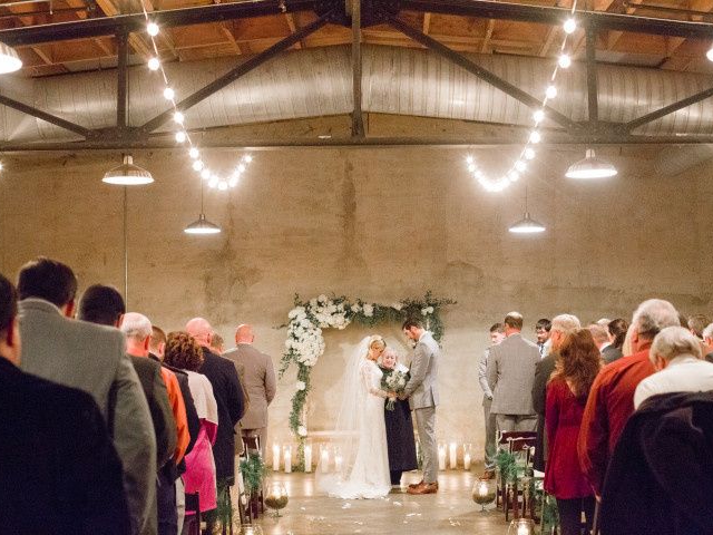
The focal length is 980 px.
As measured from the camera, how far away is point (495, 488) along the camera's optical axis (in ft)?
32.1

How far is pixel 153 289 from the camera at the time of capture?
1255 centimetres

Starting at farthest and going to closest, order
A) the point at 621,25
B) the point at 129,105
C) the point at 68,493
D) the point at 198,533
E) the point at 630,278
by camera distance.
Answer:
the point at 630,278 > the point at 129,105 > the point at 621,25 > the point at 198,533 > the point at 68,493

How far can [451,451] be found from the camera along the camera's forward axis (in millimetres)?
11510

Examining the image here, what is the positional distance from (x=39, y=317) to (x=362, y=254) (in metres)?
9.75

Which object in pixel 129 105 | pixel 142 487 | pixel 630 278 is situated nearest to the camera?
pixel 142 487

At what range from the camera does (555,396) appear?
5377mm

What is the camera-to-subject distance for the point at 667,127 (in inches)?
415

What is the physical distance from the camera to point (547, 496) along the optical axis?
6703mm

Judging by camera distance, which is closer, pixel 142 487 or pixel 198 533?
pixel 142 487

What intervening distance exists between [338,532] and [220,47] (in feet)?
18.6

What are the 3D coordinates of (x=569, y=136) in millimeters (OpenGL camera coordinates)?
(1774, 1088, -8143)

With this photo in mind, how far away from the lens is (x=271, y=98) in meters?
10.6

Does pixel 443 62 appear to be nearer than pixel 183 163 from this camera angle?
Yes

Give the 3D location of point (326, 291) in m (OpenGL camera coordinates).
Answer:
(-0.37, -0.30, -12.47)

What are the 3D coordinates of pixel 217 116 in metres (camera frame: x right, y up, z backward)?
(-1.52, 1.65, -10.79)

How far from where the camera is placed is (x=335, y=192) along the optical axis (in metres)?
12.6

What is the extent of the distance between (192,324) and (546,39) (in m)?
5.44

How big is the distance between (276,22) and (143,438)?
26.0 feet

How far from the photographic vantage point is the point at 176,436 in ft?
13.0

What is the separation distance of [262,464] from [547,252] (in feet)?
18.2

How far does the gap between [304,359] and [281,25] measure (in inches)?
162

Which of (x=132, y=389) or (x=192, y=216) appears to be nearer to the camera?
(x=132, y=389)
